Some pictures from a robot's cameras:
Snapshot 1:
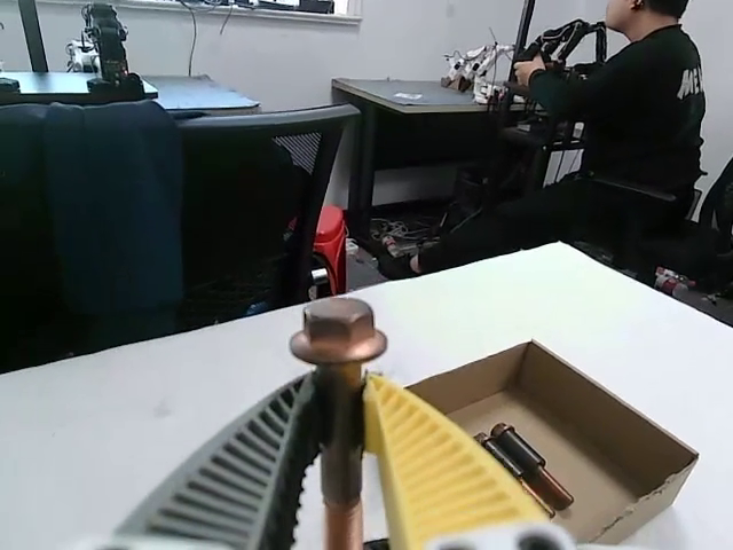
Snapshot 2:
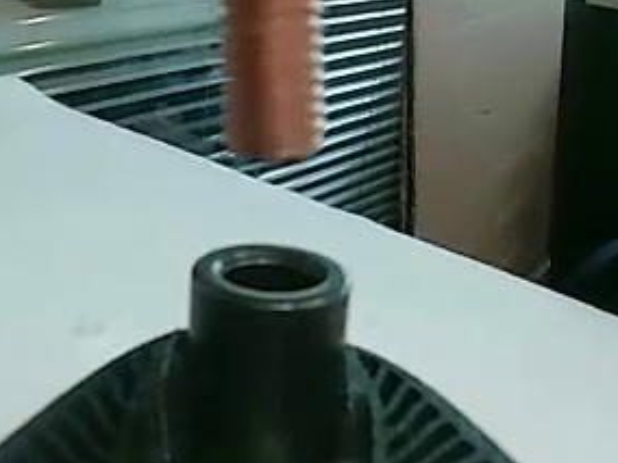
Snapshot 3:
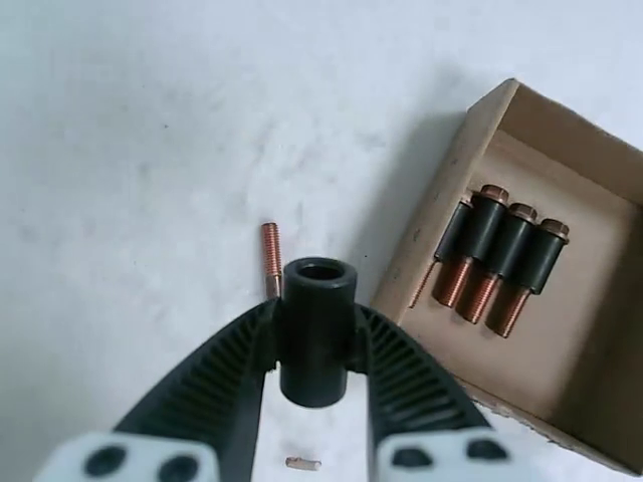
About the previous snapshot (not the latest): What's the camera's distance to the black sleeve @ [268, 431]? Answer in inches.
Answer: 5.0 inches
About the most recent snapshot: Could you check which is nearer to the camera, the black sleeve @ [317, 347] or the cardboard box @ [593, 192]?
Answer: the black sleeve
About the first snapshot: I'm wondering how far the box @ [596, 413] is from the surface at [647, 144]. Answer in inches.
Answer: 50.3 inches
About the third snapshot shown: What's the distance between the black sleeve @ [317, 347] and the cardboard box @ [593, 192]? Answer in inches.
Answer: 9.3 inches
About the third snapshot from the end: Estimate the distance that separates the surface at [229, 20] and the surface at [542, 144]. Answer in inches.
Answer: 54.1 inches
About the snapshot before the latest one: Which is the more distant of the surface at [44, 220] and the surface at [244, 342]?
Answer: the surface at [44, 220]
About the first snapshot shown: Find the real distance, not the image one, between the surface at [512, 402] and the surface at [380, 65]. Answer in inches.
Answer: 92.6 inches
